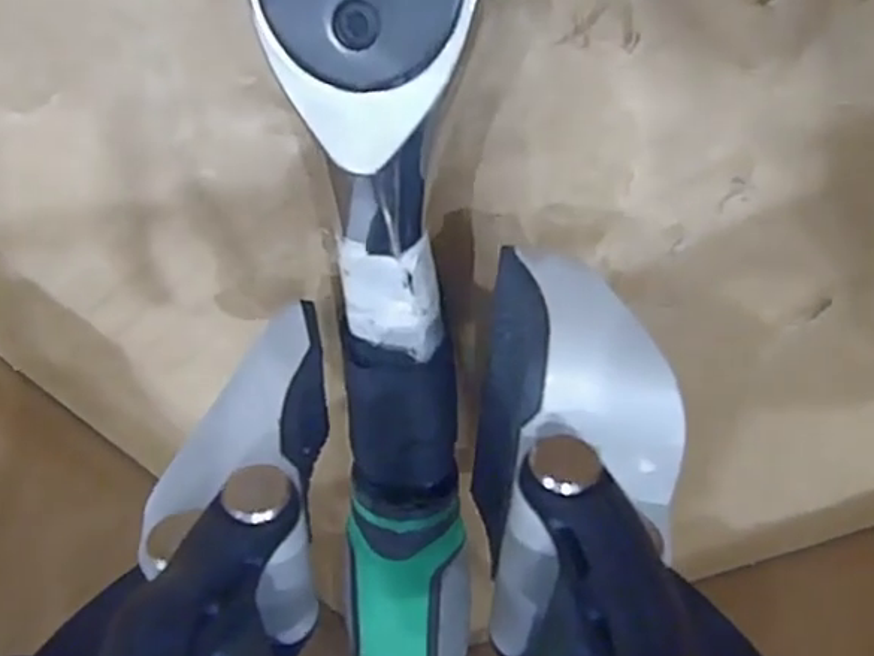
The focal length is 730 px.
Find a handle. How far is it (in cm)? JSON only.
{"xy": [407, 579], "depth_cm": 13.9}
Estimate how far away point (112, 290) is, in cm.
15.6
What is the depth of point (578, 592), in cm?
7.5
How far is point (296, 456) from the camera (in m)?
0.11
